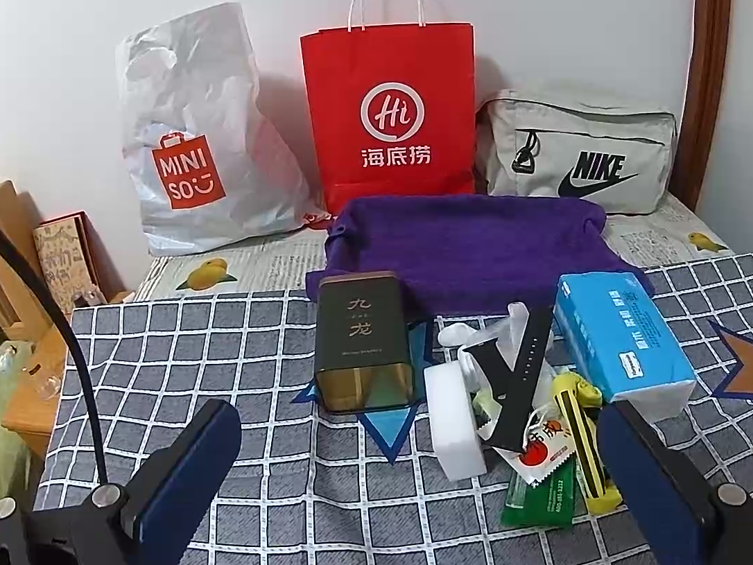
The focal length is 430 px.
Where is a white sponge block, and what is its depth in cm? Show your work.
Location: (455, 443)
Opposite edges: (430, 426), (472, 416)
Size in pixels = sqrt((472 - 430)**2 + (426 - 416)**2) = 43 px
Physical size ~ 3.0 cm
Distance from the camera = focal length * physical size / size in pixels = 430 * 3.0 / 43 = 30.0 cm
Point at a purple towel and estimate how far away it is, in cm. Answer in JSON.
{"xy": [460, 252], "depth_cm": 53.9}
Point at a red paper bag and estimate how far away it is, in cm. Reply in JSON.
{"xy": [390, 93], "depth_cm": 52.3}
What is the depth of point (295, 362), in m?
0.40
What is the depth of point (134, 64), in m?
0.37
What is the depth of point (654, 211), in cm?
64.6
